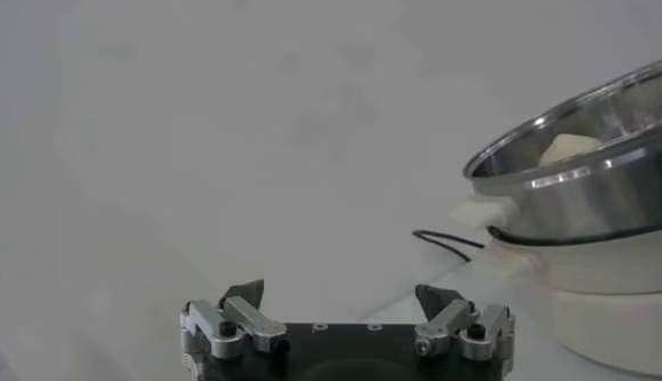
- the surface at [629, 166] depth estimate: 28.1 cm.
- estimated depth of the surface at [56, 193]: 60.8 cm.
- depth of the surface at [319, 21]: 66.6 cm.
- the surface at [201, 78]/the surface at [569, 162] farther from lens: The surface at [201, 78].
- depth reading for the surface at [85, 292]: 62.1 cm.
